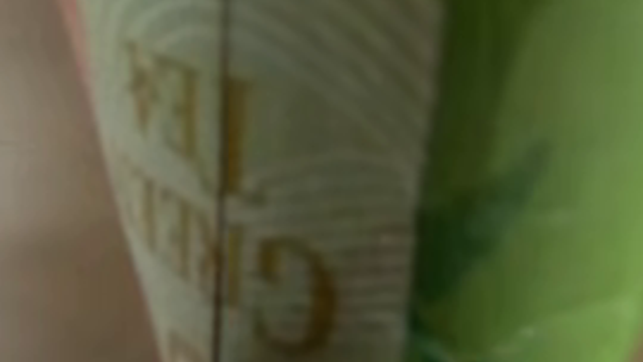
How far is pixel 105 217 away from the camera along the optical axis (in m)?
0.188

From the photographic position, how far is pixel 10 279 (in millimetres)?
182

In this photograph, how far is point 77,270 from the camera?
0.187 metres

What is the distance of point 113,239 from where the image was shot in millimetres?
189

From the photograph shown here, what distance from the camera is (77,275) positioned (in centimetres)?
18.7
